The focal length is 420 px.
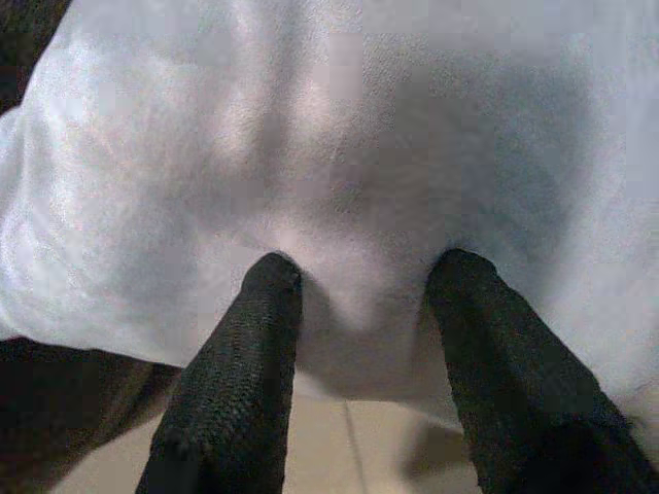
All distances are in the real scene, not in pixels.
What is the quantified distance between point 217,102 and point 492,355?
0.069 metres

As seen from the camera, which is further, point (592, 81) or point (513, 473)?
point (592, 81)

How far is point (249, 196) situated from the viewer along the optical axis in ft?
0.298

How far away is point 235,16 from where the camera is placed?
7.7 centimetres

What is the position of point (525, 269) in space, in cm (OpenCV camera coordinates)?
(4.8, 0.4, 10.4)

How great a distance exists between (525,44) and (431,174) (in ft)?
0.098

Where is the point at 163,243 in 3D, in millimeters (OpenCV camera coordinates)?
(-41, -2, 98)

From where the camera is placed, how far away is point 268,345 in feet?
0.227

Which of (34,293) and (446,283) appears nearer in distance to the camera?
(446,283)

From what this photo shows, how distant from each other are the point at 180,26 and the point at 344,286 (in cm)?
6.4

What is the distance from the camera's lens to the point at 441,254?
0.313ft

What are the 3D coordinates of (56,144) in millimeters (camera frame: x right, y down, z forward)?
(-64, -25, 94)

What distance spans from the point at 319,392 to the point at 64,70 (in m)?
0.101

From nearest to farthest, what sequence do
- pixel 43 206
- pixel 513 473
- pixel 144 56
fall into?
pixel 513 473
pixel 144 56
pixel 43 206

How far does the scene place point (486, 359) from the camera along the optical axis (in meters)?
0.068

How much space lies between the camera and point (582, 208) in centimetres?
9.9

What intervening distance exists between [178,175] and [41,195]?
0.041 m

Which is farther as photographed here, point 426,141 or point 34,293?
point 34,293

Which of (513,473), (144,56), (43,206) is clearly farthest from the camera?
(43,206)

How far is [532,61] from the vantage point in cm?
8.1

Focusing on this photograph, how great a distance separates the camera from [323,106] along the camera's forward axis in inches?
3.16

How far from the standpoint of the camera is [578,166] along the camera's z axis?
0.307 feet

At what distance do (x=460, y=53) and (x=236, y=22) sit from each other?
1.67 inches
